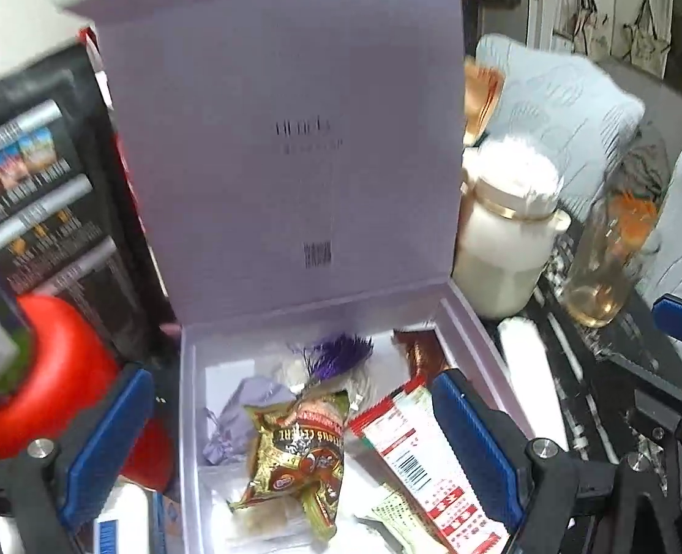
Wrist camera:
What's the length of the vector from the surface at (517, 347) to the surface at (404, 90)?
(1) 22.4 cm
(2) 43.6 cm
1
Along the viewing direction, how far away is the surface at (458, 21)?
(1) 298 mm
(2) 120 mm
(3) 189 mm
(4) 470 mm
3
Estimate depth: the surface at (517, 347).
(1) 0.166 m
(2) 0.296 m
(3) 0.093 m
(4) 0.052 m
2
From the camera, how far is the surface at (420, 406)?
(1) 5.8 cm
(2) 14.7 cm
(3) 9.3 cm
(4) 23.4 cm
4
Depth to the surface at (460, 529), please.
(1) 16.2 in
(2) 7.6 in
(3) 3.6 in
2
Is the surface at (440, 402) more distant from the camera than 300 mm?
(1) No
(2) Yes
1
